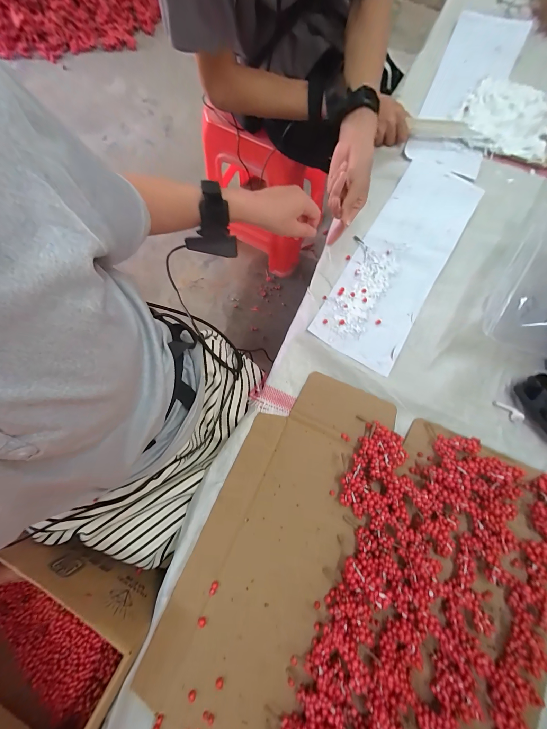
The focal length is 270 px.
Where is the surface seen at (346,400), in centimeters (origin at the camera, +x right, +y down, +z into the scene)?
(11.2, 5.6, 41.8)

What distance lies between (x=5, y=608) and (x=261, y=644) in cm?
50.2

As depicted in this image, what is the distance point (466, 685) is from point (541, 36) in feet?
3.857

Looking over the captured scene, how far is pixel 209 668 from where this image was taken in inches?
13.41

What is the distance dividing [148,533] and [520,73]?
3.873 ft

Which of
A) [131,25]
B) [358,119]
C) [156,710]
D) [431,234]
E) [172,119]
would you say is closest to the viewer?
[156,710]

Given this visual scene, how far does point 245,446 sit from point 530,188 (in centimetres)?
69.3

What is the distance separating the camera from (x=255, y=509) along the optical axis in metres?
0.383

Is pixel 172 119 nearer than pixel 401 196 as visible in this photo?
No

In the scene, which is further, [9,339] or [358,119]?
[358,119]

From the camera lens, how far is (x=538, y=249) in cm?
42.8

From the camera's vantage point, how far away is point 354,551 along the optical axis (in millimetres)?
372

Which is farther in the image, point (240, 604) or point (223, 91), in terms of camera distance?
point (223, 91)

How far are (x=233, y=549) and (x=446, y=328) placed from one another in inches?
18.35

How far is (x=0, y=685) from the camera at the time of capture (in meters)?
0.437

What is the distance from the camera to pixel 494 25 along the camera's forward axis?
1.934 feet

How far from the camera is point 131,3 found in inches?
56.77

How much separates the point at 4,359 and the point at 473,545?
51.4 cm

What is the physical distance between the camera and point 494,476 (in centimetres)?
37.6

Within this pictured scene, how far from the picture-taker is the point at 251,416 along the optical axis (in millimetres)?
415

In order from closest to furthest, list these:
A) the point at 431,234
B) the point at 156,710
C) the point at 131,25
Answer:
the point at 156,710
the point at 431,234
the point at 131,25

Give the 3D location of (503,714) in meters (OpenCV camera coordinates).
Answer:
(0.270, 0.412, 0.319)

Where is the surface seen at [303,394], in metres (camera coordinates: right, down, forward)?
(0.047, 0.047, 0.424)
